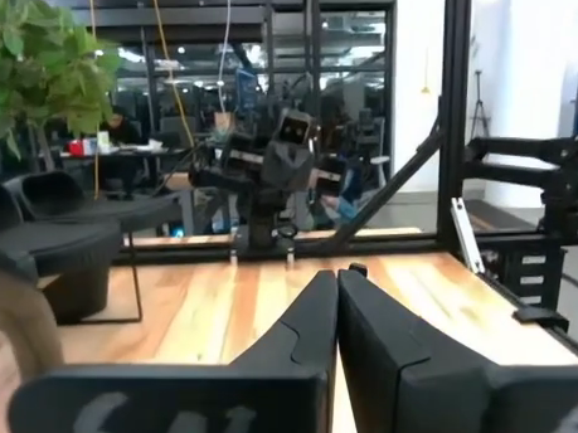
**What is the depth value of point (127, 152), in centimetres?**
404.1 cm

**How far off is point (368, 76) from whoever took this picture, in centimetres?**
461.6 cm

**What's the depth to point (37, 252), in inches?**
12.0 in

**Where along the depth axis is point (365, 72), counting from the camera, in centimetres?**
460.6 cm

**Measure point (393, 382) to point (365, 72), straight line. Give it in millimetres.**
4916 mm

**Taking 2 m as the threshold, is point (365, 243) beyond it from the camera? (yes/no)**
no

